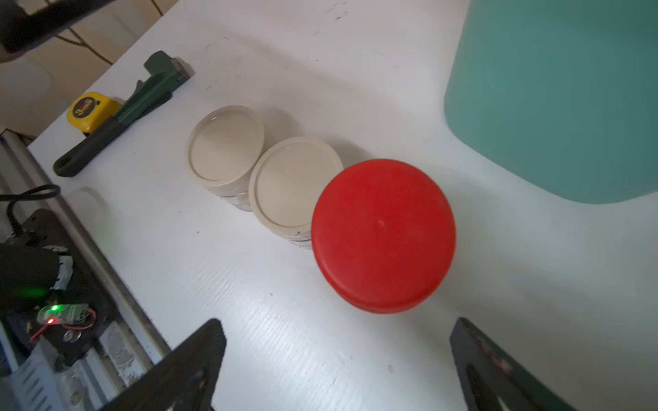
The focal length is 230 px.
Prompt: How far the fingers are from the red lid at [382, 235]?
A. 9.4 centimeters
B. 4.9 centimeters
Response: B

